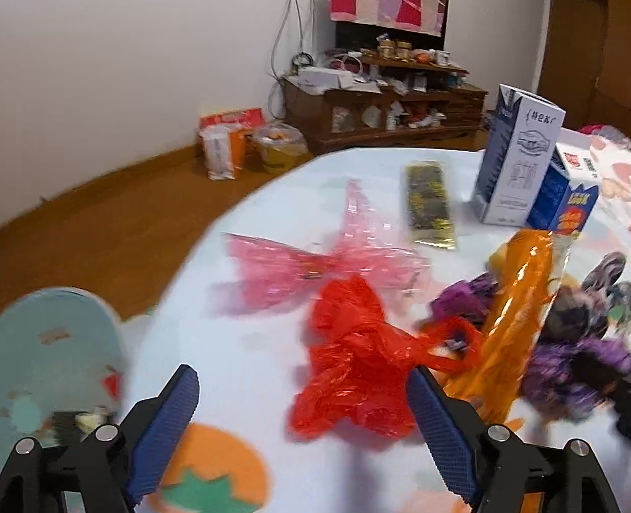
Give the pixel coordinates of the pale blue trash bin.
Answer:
(30, 360)

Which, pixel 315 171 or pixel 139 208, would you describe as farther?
pixel 139 208

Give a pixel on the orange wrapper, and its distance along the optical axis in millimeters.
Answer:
(516, 309), 144 millimeters

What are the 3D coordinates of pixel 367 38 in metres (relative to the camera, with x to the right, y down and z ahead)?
(0.331, -1.366, 1.617)

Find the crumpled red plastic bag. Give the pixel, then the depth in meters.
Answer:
(354, 360), 0.134 meters

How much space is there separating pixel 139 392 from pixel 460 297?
7.24 inches

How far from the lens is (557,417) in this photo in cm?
13.3

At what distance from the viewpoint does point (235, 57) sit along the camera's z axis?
1509mm

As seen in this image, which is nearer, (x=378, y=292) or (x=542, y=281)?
(x=542, y=281)

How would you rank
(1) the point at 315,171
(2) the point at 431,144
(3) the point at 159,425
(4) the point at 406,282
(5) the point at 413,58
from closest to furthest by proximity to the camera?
(3) the point at 159,425, (4) the point at 406,282, (1) the point at 315,171, (5) the point at 413,58, (2) the point at 431,144

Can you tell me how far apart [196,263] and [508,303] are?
202 mm

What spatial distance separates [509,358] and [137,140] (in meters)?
1.945

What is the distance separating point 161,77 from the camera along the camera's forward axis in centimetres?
138.4

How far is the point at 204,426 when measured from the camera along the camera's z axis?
0.424 ft

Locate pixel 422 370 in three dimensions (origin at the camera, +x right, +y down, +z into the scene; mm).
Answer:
(38, 40, 103)

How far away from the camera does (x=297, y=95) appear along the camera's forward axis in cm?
164.1

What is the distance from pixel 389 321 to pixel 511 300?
7.5cm

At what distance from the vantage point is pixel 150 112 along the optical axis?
4.865ft

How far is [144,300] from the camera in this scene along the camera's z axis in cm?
98.0

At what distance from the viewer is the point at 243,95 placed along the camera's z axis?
1.690 metres

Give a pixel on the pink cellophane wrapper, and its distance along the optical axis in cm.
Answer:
(328, 262), 18.7 cm
